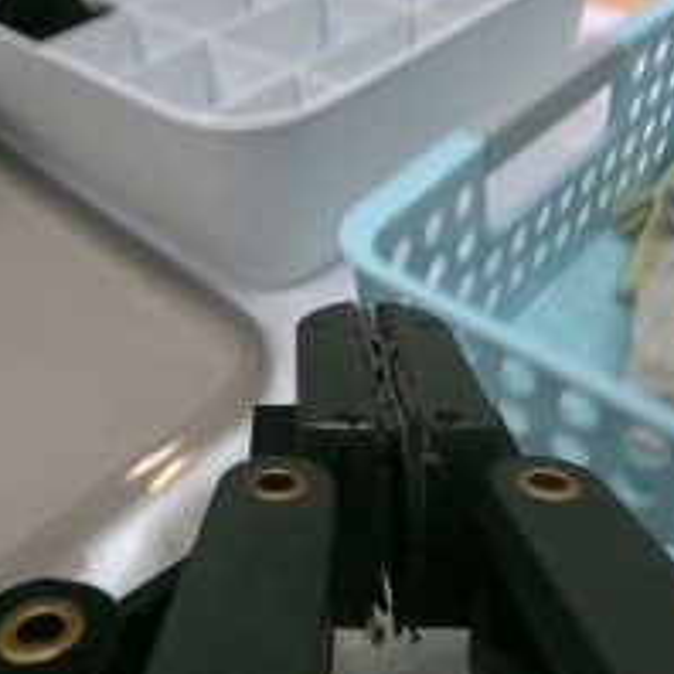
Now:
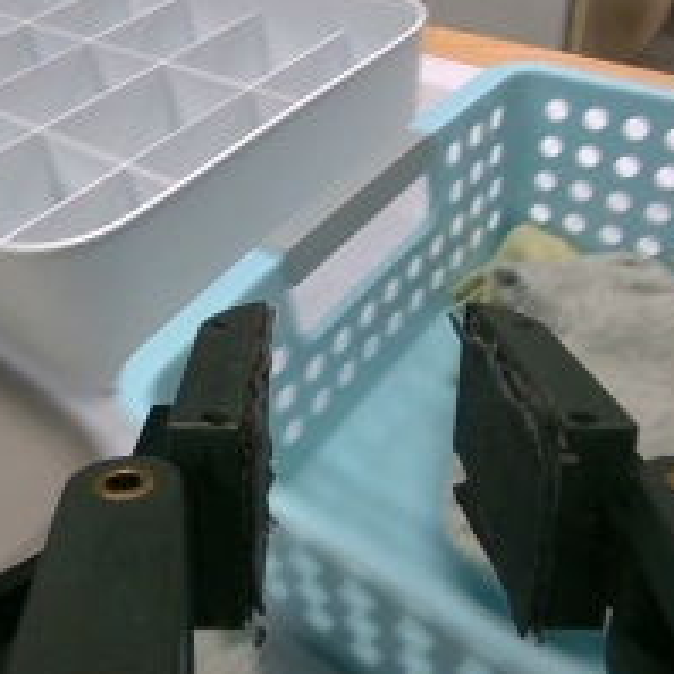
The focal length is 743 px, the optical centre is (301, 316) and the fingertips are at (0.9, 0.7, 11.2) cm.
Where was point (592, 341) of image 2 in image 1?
out of view
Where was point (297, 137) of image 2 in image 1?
[472, 47]
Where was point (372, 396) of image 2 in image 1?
[534, 305]
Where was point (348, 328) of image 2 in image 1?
[526, 229]
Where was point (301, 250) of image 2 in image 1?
[500, 137]
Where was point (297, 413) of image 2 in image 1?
[474, 303]
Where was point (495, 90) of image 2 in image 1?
out of view
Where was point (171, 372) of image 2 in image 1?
[390, 230]
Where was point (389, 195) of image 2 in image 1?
[580, 98]
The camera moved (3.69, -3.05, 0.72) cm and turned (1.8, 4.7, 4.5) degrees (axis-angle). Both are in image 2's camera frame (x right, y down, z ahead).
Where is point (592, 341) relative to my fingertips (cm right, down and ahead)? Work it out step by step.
Same point in image 1: out of view, so can't triangulate
Depth ≈ 24.6 cm
Right of the camera = (x - centre x) × depth / focal length = (592 - 301) × 24.6 / 743 = 9.6 cm
Down from the camera = (y - centre y) × depth / focal length = (341 - 316) × 24.6 / 743 = 0.8 cm
Offset = (right, down, depth) - fingertips = (9.6, 0.8, 24.6) - (0.9, 0.7, 11.2) = (8.7, 0.1, 13.4) cm
Between the fingers? no
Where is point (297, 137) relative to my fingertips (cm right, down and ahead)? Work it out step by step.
Same point in image 1: (472, 47)
Lens distortion: small
With the camera's turn undone = (472, 47) rotated by (-1.8, -4.7, -4.5) degrees = (387, 67)
Parallax in x = 387 - 297 = 90 px
Pixels from centre = 387 - 301 = 86 px
Depth = (focal length × move right - pixels from centre × move ahead) / parallax = (743 × 3.69 - 86 × 0.72) / 90 = (2741.67 - 61.92) / 90 = 2679.75 / 90 = 29.8 cm
Right of the camera = (x - centre x) × depth / focal length = (297 - 301) × 29.8 / 743 = -0.2 cm
Down from the camera = (y - centre y) × depth / focal length = (137 - 316) × 29.8 / 743 = -7.2 cm
Offset = (right, down, depth) - fingertips = (-0.2, -7.2, 29.8) - (0.9, 0.7, 11.2) = (-1.1, -7.9, 18.6) cm
Between the fingers? no
